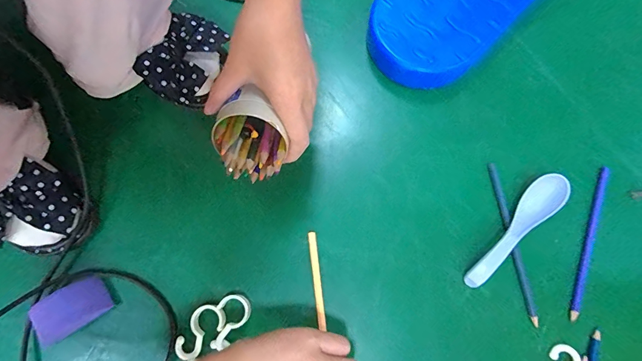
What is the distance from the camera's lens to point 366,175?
1.353 ft

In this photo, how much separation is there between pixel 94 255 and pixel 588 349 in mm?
510

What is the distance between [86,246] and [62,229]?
3.1 centimetres

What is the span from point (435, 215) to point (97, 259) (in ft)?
1.192

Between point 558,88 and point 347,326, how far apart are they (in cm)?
37.1

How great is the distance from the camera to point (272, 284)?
1.249ft

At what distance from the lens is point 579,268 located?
0.382 metres

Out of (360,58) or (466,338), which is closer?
(466,338)

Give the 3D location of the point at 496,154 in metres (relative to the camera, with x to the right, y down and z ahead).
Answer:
(0.200, -0.029, 0.415)

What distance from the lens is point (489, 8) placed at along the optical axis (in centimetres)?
41.1

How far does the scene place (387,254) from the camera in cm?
38.8

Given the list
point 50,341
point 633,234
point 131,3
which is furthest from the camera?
point 633,234

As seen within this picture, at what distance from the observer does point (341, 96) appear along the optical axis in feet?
1.427

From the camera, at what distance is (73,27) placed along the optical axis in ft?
0.929

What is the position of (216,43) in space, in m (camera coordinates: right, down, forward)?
(-0.119, -0.155, 0.413)

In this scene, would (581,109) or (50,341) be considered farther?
(581,109)

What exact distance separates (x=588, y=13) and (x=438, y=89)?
9.26 inches

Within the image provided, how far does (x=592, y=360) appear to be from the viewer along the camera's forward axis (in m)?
0.356

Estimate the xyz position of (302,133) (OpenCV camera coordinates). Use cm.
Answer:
(-1.5, -3.8, 29.2)

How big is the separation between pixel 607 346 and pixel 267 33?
436 millimetres

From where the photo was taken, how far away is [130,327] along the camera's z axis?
1.229 ft

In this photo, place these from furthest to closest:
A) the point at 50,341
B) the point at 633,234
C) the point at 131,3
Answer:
1. the point at 633,234
2. the point at 50,341
3. the point at 131,3
